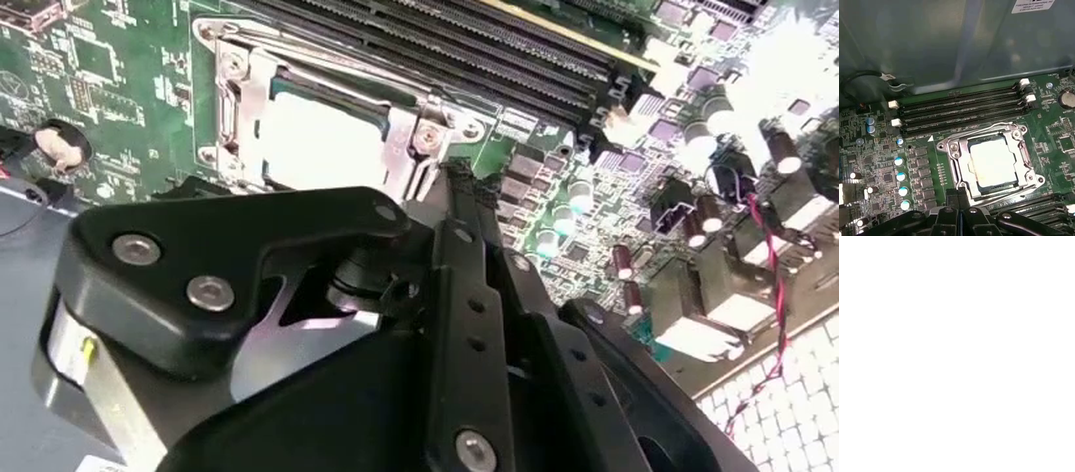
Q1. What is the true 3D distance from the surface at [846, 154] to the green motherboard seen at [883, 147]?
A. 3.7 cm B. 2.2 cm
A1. A

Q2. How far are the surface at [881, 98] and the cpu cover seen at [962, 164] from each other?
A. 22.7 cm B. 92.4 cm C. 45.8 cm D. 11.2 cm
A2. D

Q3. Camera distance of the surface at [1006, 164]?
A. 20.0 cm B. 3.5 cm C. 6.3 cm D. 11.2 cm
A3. A

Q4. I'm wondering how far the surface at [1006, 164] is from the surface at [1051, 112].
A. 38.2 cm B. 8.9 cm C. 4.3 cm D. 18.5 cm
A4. B

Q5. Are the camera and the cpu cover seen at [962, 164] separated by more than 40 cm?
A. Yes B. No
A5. B

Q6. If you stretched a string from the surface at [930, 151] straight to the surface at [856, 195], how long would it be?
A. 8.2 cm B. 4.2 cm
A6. A

